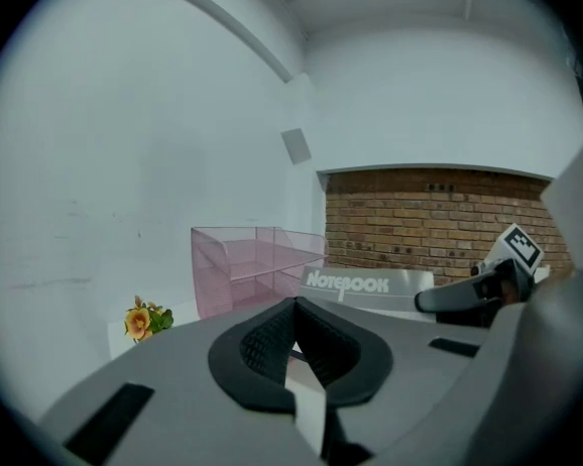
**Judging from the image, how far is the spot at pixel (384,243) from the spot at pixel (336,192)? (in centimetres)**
About 48.0 cm, straight-line.

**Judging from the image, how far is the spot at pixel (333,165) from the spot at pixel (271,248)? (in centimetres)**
About 67.6 cm, straight-line.

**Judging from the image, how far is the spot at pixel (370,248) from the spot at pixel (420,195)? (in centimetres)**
About 46.0 cm, straight-line.

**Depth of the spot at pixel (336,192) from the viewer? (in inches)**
Estimated at 40.7 in.

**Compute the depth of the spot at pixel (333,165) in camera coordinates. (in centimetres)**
Somewhere near 87.3 cm.

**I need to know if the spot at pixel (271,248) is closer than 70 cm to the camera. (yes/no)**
yes

